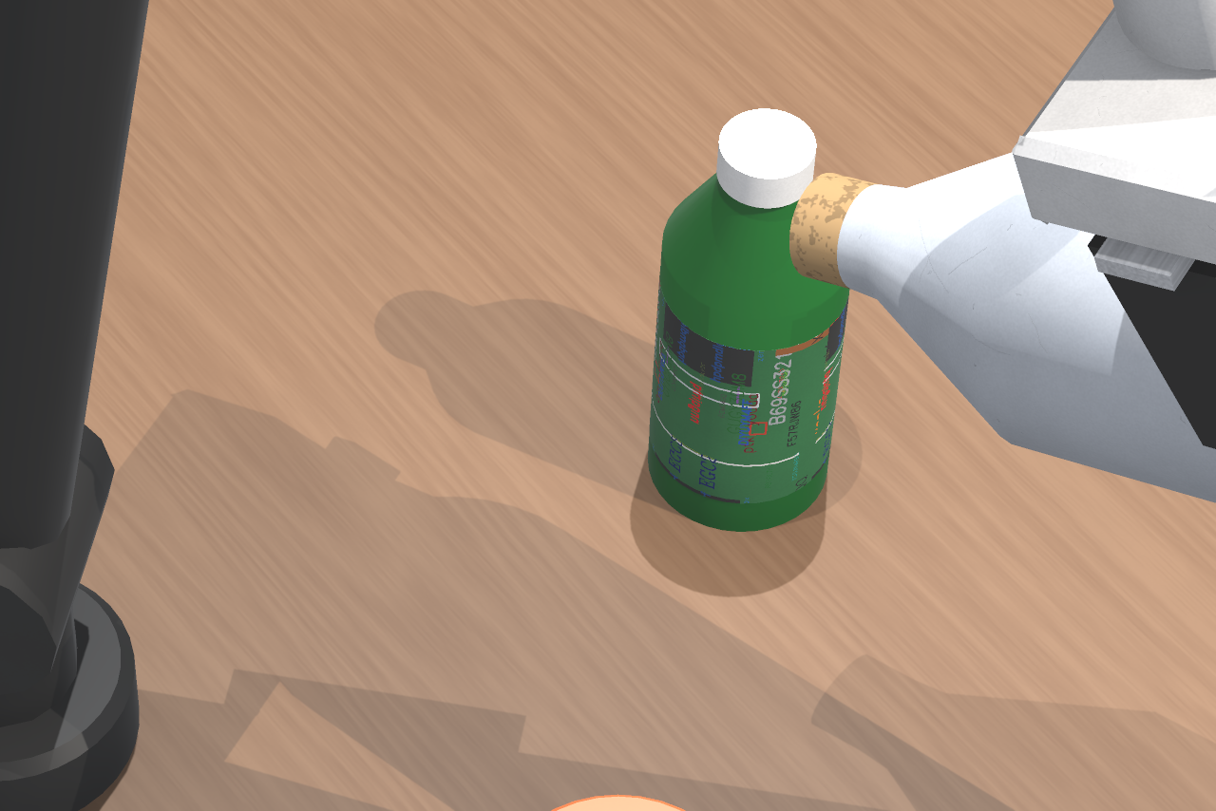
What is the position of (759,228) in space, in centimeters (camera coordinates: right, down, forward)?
(4.7, -5.5, 122.1)

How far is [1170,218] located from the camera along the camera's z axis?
0.91m

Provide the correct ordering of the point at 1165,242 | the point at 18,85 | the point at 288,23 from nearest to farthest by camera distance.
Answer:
the point at 1165,242 → the point at 18,85 → the point at 288,23

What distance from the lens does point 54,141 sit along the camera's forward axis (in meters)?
1.00

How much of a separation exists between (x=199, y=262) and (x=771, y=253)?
249 millimetres

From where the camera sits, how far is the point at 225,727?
125.3 centimetres

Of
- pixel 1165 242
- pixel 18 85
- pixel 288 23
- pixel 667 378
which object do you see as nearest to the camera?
pixel 1165 242

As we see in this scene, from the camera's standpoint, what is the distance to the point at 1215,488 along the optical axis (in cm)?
101.0

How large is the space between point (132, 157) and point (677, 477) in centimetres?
24.8

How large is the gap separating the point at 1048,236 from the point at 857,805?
284 mm

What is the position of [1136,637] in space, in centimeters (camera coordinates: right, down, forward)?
(17.2, 7.6, 128.9)

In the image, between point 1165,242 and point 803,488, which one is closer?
point 1165,242

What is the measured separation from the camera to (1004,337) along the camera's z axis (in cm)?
102.3

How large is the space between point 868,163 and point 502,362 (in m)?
0.16

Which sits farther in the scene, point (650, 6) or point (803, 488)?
point (650, 6)

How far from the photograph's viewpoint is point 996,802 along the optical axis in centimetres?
124.5

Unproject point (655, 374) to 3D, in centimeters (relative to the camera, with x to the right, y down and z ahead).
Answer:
(1.5, -1.0, 129.0)

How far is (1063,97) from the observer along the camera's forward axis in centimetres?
92.4

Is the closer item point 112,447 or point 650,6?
point 112,447

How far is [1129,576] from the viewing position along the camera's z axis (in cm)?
130.5

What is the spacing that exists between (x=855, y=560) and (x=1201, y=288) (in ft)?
1.28

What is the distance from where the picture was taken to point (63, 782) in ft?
3.97

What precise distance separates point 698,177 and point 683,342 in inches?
6.82
